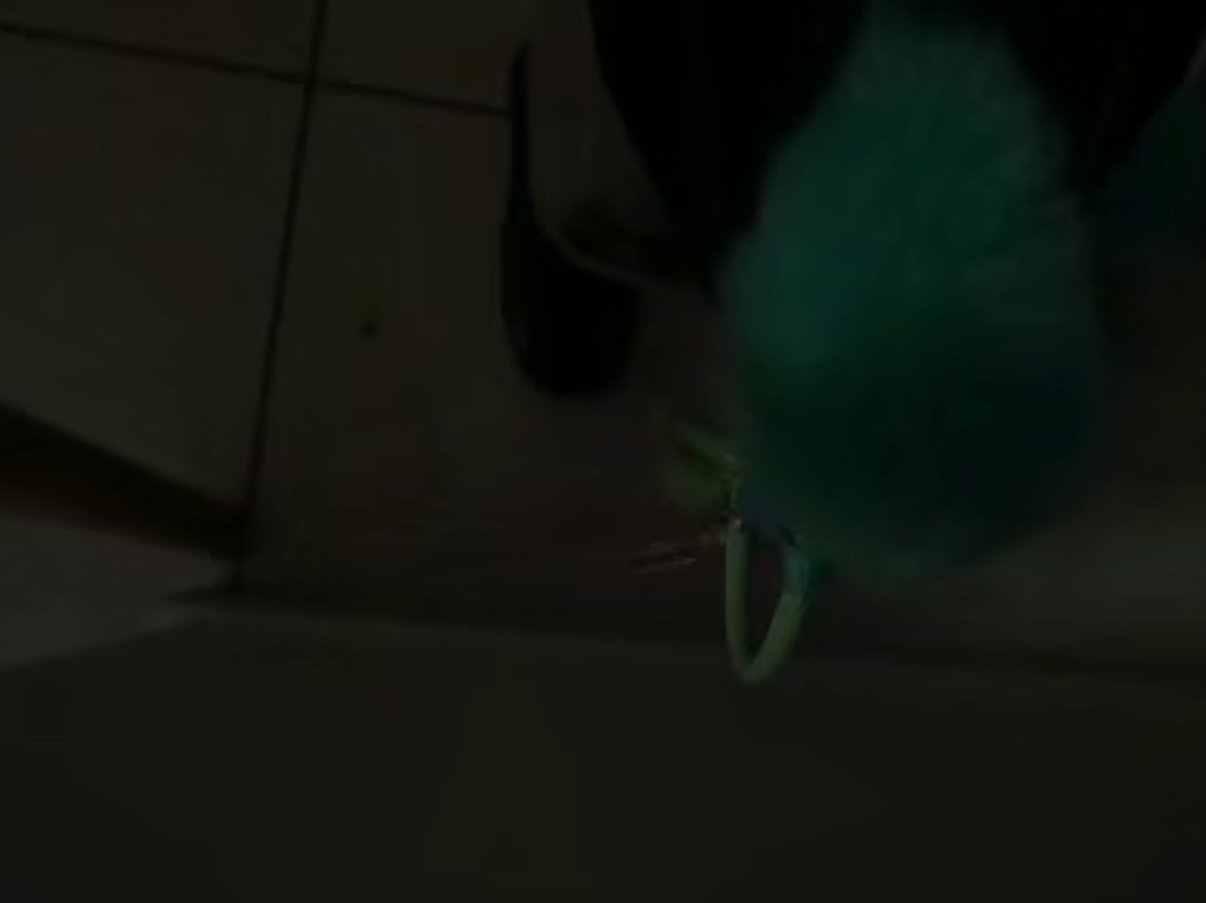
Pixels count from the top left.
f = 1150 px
Q: For a two-finger grasp, how wide is the green fluffy keychain at (926, 369)?
A: 2.5 cm
B: 3.7 cm
C: 5.6 cm
D: 8.3 cm
A: A: 2.5 cm
Q: Please tell me how long the green fluffy keychain at (926, 369) is.
A: 3.5 cm
B: 5.9 cm
C: 1.3 cm
D: 2.1 cm
A: A: 3.5 cm
